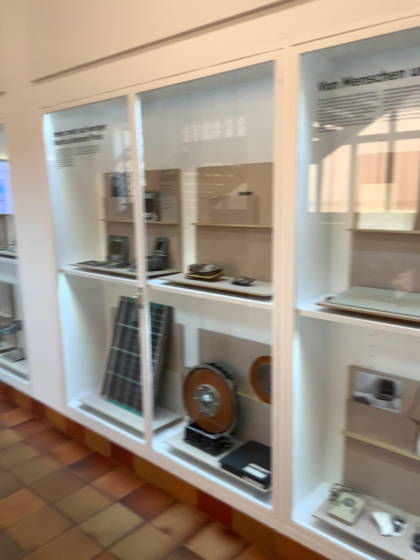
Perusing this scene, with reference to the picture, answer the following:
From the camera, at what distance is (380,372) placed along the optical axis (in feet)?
6.70

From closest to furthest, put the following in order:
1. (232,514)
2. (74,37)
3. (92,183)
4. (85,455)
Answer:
(232,514) < (74,37) < (85,455) < (92,183)

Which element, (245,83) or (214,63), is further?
(245,83)

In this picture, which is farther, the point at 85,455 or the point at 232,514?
the point at 85,455

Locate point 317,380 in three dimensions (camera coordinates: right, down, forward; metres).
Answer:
(0.52, 0.52, 2.24)

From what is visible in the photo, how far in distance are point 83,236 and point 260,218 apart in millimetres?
1492

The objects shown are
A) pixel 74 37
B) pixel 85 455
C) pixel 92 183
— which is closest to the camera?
pixel 74 37

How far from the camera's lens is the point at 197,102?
2.50 metres

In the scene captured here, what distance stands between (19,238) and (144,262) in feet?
3.35

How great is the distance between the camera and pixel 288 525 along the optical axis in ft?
6.64

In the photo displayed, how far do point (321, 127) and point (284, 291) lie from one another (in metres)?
0.76

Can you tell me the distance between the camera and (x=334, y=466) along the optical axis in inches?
88.4

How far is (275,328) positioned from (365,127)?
0.92 metres

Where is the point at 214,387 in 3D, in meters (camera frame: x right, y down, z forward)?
(0.03, 0.62, 2.55)

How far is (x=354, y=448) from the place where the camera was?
2156 mm

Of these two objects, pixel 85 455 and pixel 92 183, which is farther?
pixel 92 183

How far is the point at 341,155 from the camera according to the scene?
204 centimetres

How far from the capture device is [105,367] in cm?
320

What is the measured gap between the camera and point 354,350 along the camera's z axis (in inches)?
83.6

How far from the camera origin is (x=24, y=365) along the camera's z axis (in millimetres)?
3707

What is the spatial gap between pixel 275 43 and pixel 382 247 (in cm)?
90

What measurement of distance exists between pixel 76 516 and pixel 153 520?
15.7 inches

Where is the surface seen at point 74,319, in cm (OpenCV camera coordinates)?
(-95, 32, 329)
